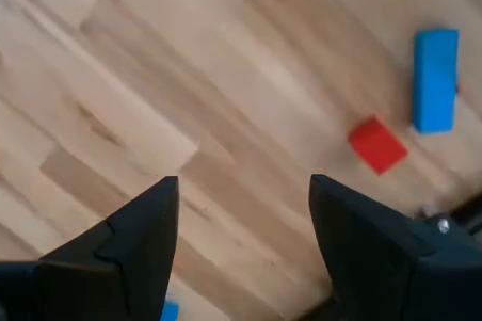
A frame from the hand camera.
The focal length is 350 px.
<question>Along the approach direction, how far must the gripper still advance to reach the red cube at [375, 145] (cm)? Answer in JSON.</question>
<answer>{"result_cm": 15.9}</answer>
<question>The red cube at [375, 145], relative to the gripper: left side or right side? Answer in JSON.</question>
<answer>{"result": "right"}</answer>
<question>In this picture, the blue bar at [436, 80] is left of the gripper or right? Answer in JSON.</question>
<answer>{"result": "right"}</answer>
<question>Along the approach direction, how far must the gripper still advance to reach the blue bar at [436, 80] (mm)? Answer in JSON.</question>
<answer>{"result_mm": 160}</answer>
